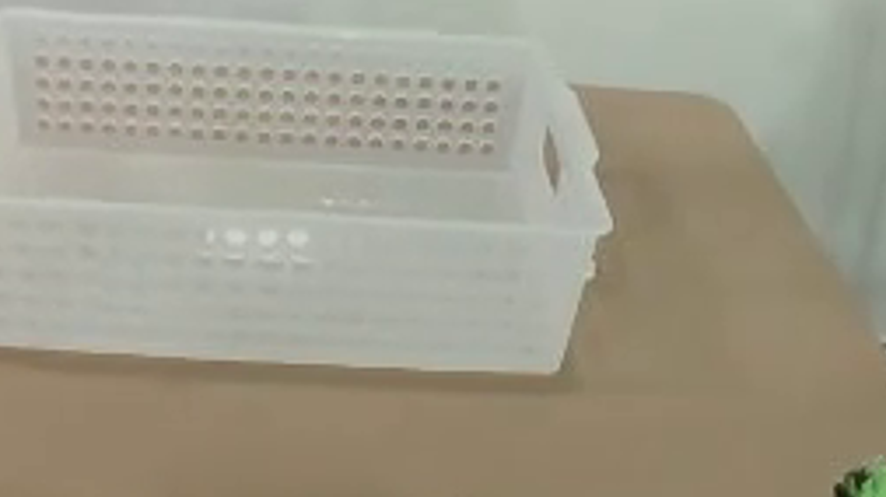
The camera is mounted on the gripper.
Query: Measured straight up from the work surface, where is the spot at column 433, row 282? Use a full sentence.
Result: Measured up from the work surface, the spot at column 433, row 282 is at 4.6 cm.
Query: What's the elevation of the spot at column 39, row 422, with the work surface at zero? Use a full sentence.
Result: Relative to the work surface, the height of the spot at column 39, row 422 is 0.0 cm.
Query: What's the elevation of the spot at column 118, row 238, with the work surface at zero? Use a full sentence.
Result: Measured up from the work surface, the spot at column 118, row 238 is at 6.0 cm.
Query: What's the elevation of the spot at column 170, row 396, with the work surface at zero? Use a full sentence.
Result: The spot at column 170, row 396 is 0.0 cm above the work surface.
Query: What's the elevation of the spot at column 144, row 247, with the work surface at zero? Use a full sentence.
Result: The spot at column 144, row 247 is 5.6 cm above the work surface.
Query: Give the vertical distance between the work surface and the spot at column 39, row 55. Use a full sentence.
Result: Measured up from the work surface, the spot at column 39, row 55 is at 4.9 cm.
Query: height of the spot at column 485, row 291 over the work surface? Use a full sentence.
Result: The spot at column 485, row 291 is 4.3 cm above the work surface.
